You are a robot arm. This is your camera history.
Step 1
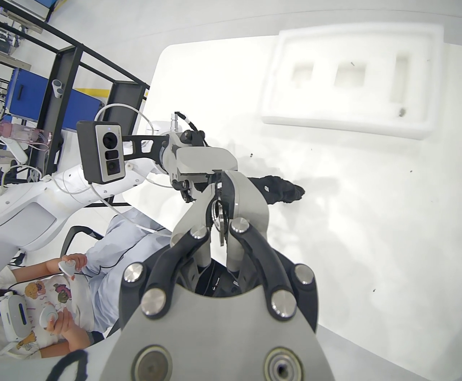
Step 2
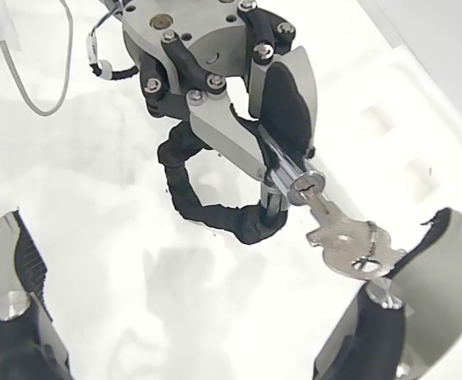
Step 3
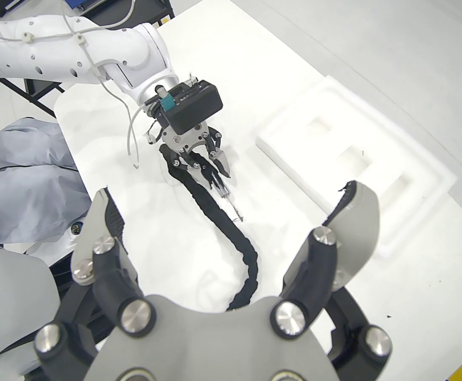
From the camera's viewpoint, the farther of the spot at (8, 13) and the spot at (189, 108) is the spot at (8, 13).
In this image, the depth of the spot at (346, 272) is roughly 80 millimetres.
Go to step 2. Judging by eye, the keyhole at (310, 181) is 150 millimetres from the camera.
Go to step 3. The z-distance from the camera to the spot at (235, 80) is 480 millimetres.
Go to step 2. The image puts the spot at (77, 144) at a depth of 424 millimetres.
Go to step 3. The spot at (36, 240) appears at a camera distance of 621 millimetres.
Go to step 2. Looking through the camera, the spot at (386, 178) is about 438 millimetres away.
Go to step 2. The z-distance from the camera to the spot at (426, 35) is 1278 millimetres.
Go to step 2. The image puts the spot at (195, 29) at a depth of 176 millimetres.
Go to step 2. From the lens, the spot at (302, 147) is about 159 millimetres away.
